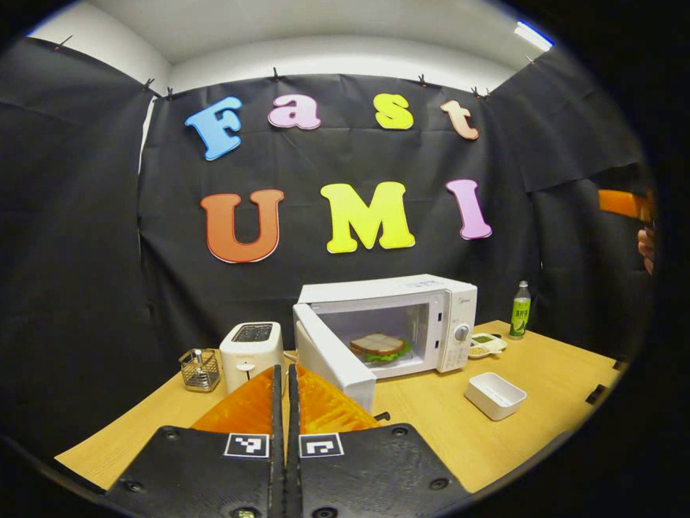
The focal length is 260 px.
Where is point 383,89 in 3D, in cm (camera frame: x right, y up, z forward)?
(24.7, 91.3, 95.2)

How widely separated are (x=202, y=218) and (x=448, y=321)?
2.703 ft

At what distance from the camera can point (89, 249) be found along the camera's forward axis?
438 mm

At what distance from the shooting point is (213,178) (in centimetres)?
78.7

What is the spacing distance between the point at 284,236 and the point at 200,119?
693 mm

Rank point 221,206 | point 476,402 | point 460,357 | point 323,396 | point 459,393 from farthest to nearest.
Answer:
1. point 221,206
2. point 460,357
3. point 459,393
4. point 476,402
5. point 323,396

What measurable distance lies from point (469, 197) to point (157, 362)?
140.3cm

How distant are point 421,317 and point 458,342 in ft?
0.37

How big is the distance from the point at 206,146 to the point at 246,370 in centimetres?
91.3

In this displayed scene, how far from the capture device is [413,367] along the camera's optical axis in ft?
1.68

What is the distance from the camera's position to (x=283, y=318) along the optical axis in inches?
31.58

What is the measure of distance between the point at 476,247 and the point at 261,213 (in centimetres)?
85.8

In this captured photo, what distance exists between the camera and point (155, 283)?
2.206ft

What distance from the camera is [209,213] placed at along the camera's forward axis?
76.5cm

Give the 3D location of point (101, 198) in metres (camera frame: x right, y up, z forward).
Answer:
(-0.736, 0.223, 0.481)

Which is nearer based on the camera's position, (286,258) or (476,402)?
(476,402)

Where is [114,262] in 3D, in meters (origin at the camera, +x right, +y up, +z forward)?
(-0.690, -0.013, 0.528)

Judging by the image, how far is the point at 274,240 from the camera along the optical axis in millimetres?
829

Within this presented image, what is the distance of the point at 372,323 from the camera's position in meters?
0.61

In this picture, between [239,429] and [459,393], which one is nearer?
[239,429]

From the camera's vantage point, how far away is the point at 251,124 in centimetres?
83.5

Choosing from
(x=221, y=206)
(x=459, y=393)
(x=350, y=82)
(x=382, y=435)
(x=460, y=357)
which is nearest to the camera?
(x=382, y=435)

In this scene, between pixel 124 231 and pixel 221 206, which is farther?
pixel 221 206
